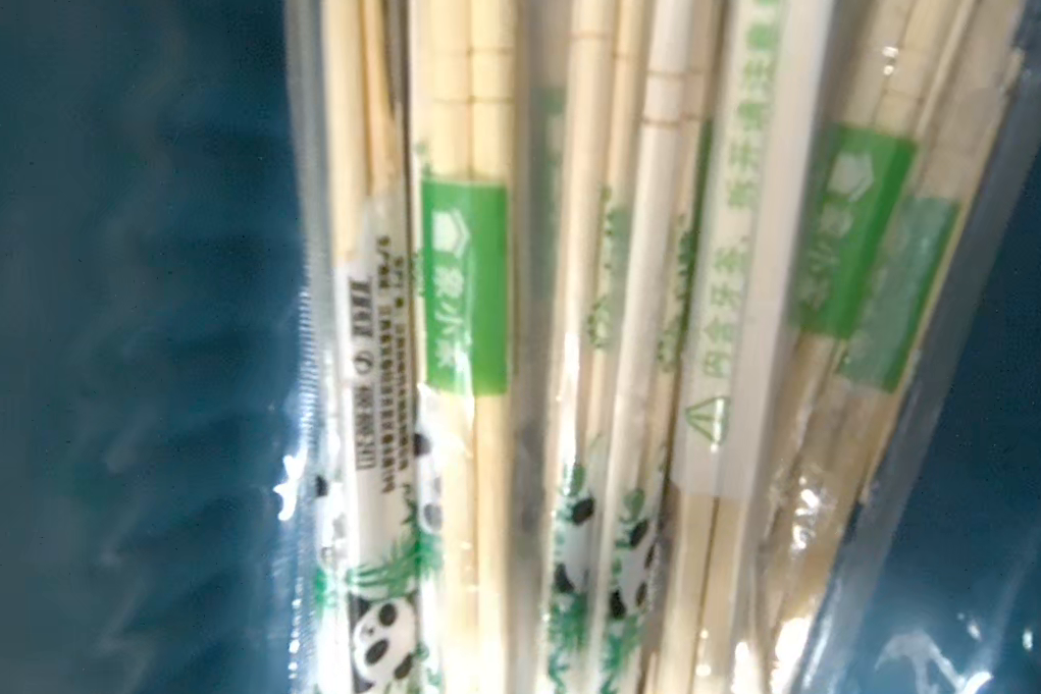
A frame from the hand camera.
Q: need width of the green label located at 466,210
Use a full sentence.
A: To fit around the green label located at 466,210, the fingers should spread 1.2 centimeters.
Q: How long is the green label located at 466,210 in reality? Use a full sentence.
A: In the real world, the longest dimension of the green label located at 466,210 is about 2.7 centimeters.
